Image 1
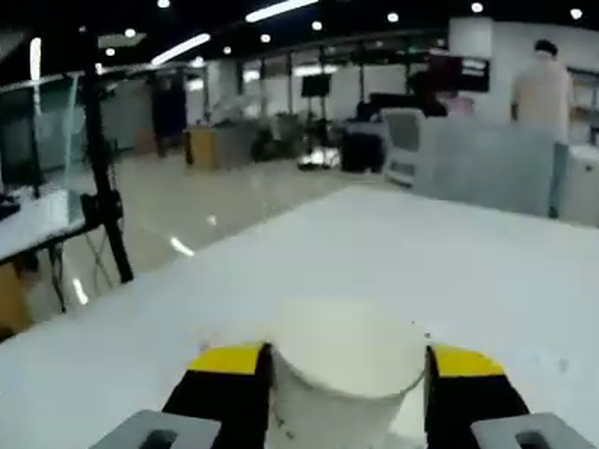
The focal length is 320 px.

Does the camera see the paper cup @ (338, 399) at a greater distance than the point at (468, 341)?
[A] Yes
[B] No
B
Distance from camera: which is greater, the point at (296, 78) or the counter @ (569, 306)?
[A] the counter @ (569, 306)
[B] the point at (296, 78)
B
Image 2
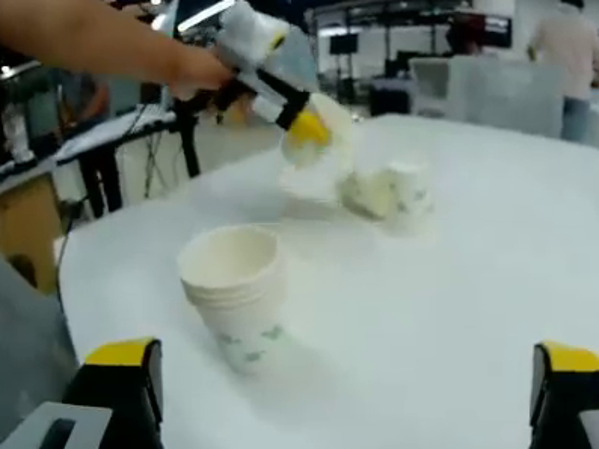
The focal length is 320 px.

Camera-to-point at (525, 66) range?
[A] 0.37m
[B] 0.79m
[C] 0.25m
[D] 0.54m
B
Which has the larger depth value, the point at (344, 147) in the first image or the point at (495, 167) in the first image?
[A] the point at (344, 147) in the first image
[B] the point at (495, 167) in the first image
A
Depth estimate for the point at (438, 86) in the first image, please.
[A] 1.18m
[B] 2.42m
B
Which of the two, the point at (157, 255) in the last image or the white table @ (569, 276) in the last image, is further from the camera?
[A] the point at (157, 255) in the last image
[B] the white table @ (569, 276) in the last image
A
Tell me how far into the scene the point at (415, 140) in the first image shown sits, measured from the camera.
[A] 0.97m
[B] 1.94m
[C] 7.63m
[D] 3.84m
B
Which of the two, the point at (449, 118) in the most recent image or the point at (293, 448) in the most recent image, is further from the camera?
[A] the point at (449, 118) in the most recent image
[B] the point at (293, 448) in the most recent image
A
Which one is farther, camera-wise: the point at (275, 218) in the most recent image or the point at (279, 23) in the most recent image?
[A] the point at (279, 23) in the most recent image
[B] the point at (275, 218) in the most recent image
B
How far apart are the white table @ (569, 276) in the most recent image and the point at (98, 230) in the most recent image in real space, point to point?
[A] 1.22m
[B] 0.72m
B
